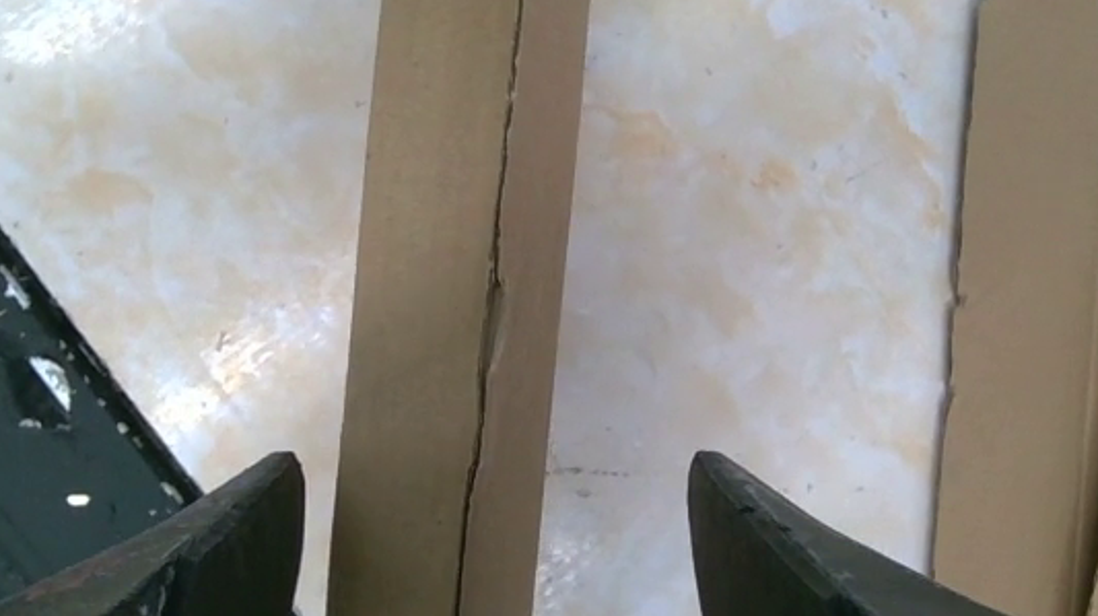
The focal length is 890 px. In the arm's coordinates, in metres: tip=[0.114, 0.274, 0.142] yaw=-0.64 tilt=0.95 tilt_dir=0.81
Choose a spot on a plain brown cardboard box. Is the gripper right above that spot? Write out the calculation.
Plain brown cardboard box: at (1080, 93)
Spot straight below the gripper: (431, 439)
Gap right in the image ≈ 0.230 m
Gap up in the image ≈ 0.123 m
Image right, in the arm's axes = (cos(yaw), sin(yaw)) = (cos(-0.64), sin(-0.64)) = (0.802, -0.597)
Image up, in the arm's axes = (-sin(yaw), cos(yaw)) = (0.597, 0.802)
Move = gap right · image right + gap up · image up = 0.230 · (0.802, -0.597) + 0.123 · (0.597, 0.802) = (0.258, -0.039) m
New position = tip + move = (0.114, 0.274) + (0.258, -0.039) = (0.372, 0.235) m
Distance to move = √(0.258² + (-0.039)²) = 0.261 m
Lined up (within 0.02 m)? 0.261 ≥ 0.02, so no
